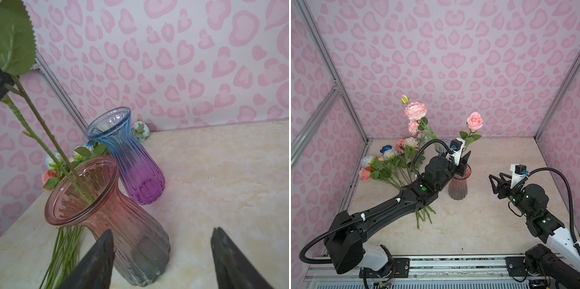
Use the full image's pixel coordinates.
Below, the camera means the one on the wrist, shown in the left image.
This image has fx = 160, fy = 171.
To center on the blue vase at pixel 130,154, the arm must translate left.
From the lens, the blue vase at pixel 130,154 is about 35.3 centimetres away.
